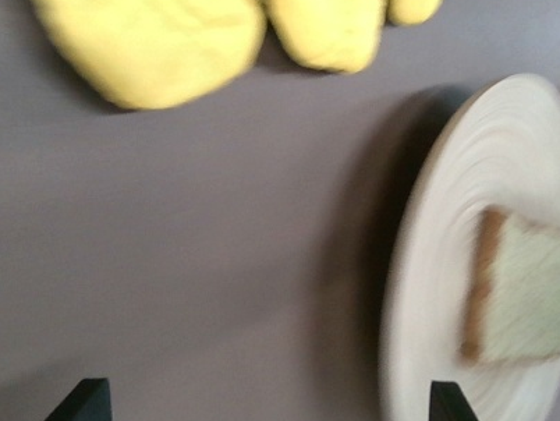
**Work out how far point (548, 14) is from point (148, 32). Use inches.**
roughly 16.0in

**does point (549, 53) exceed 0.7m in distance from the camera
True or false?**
false

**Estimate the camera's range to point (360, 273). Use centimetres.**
The depth is 30.8cm.

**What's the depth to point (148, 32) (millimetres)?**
Approximately 188mm.

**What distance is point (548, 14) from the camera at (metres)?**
Its depth is about 0.460m.

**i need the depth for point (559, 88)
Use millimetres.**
I'd estimate 496mm.

